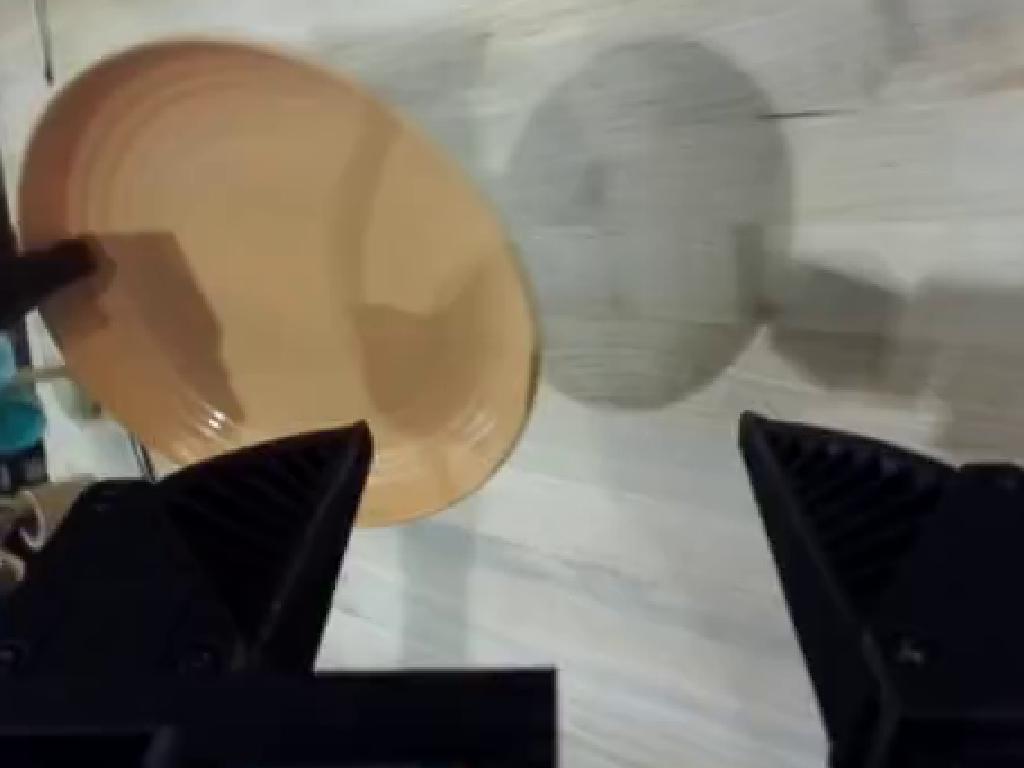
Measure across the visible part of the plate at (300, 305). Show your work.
Physical size: about 17.0 cm
Edge pixels: (19, 188), (536, 359)
Size in pixels = sqrt((536 - 19)^2 + (359 - 188)^2) = 545 px
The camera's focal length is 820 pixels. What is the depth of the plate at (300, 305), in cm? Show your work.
Depth = focal length * physical size / size in pixels = 820 * 17.0 / 545 = 25.6 cm
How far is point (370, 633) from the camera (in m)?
0.59
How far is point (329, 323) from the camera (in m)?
0.28
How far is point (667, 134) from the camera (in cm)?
38.3
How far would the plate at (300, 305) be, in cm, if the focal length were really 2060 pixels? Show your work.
Depth = focal length * physical size / size in pixels = 2060 * 17.0 / 545 = 64.3 cm
